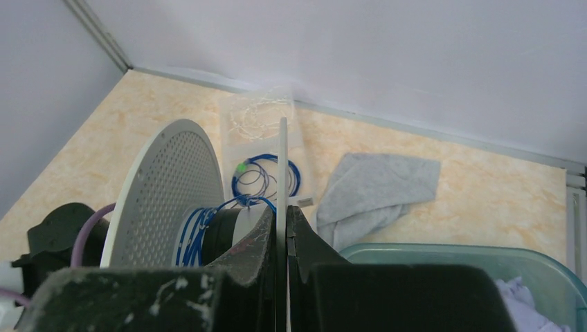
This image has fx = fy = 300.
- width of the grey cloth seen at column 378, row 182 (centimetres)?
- 15.2 cm
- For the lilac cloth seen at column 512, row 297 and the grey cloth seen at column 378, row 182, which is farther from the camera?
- the grey cloth
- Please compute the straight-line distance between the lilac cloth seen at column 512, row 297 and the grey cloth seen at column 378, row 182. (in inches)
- 10.3 in
